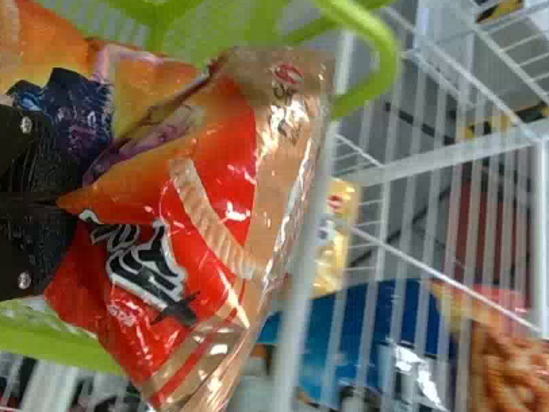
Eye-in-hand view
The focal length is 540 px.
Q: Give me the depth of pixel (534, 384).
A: 315 millimetres.
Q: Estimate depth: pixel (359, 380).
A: 397 millimetres.
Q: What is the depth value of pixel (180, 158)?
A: 154 millimetres.
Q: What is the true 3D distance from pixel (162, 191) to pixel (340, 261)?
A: 447 millimetres.
